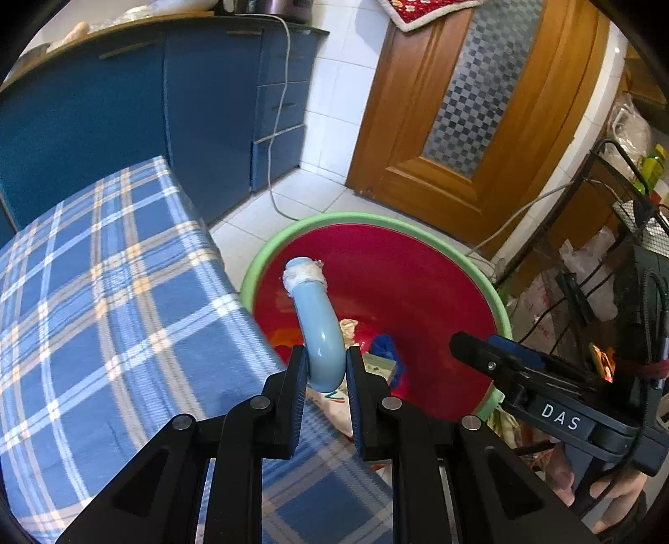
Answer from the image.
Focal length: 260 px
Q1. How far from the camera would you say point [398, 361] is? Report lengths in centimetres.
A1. ~39.3 cm

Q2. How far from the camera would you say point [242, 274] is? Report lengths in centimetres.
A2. ~84.4 cm

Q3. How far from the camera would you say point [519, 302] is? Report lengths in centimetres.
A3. ~46.0 cm

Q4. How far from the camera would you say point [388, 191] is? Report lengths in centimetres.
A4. ~113.8 cm

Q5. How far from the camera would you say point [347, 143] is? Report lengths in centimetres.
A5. ~111.6 cm

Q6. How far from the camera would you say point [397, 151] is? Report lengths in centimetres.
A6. ~98.1 cm

